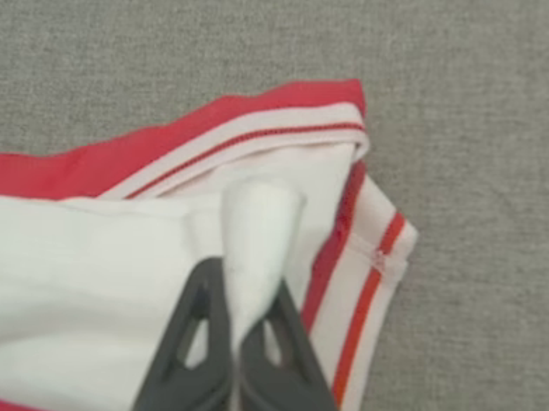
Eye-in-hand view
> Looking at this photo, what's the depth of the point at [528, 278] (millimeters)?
Close to 174 millimeters.
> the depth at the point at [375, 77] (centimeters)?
Around 20.5 centimeters.
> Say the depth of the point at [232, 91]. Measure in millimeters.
Somewhere near 210 millimeters.
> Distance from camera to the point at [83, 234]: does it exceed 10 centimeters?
yes
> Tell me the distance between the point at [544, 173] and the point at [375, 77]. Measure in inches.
Looks like 2.1 inches.
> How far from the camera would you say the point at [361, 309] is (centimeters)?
17.1 centimeters or so.
